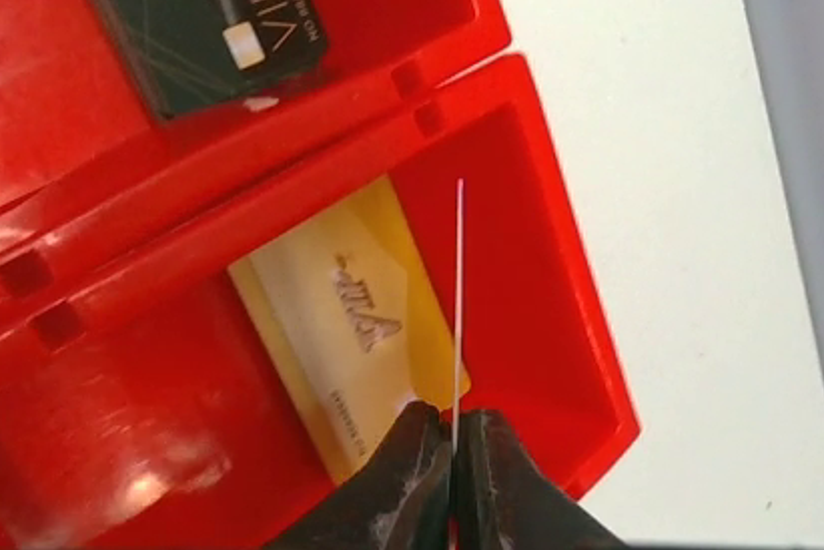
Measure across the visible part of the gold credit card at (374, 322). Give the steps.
True size ≈ 5.7 cm
Opposite edges: (280, 371), (434, 293)
Size in the image = √((434 - 280)² + (371 - 293)²) = 173 px
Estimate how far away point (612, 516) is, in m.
0.360
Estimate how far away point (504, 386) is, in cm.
25.9
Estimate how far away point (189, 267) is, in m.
0.148
